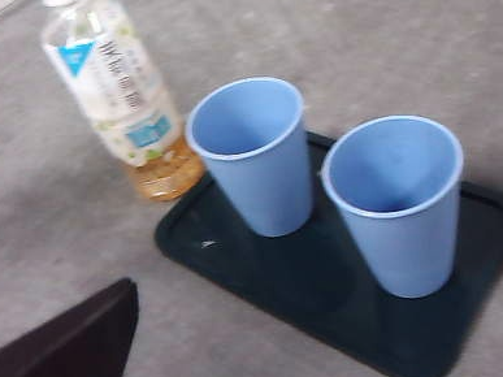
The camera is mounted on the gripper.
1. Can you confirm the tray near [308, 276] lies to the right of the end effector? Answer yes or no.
no
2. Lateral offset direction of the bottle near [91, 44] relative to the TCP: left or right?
left
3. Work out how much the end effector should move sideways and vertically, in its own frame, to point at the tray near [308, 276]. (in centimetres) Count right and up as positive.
(-1.3, -16.6)
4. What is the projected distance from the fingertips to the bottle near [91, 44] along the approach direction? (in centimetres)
30.0
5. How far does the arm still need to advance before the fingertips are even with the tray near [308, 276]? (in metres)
0.262
